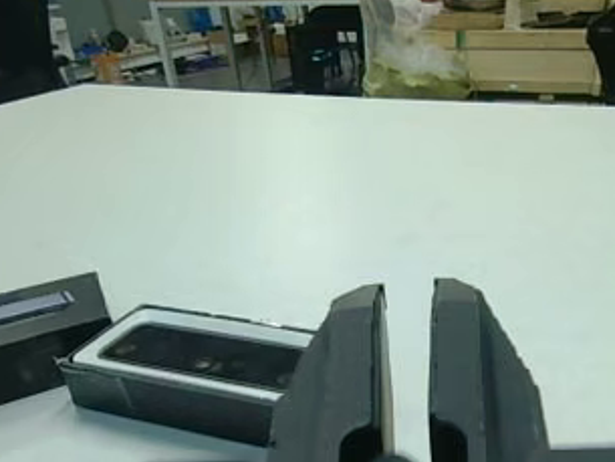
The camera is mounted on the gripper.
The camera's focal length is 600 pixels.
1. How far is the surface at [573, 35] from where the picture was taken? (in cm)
Roughly 249.2 cm.
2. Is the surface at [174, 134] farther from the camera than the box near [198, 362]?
yes
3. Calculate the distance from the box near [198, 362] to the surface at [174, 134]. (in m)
The distance is about 0.483 m.
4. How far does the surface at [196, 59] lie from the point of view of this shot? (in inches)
182.5 in.
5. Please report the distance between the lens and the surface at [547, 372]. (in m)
Somewhere near 0.225 m.
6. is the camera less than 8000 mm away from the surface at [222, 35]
yes
